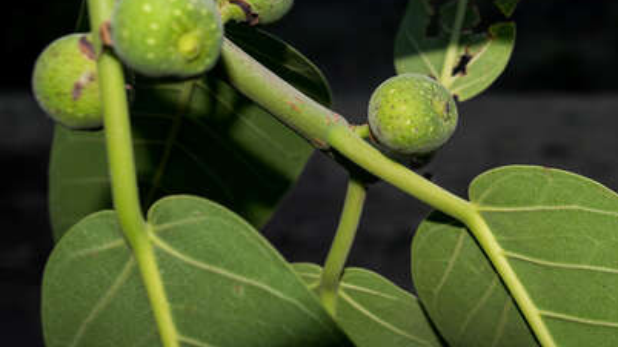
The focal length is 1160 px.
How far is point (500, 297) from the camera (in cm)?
17.3
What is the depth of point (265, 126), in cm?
20.5
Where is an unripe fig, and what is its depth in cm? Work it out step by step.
Position in the image: (168, 28)
Opposite edges: (116, 8), (220, 46)
Size in the image = √((220 − 116)² + (46 − 8)²) = 111 px
Actual size ≈ 1.3 cm
Depth = focal length × actual size / size in the image = 1160 × 1.3 / 111 = 13.6 cm
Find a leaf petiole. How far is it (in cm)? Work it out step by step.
Position in the image: (342, 243)
Opposite edges: (326, 309), (358, 178)
Size in the image = √((358 − 326)² + (309 − 178)²) = 135 px
Actual size ≈ 2.0 cm
Depth = focal length × actual size / size in the image = 1160 × 2.0 / 135 = 17.2 cm
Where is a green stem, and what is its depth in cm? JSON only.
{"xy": [386, 171], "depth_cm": 15.1}
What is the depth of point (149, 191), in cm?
20.6
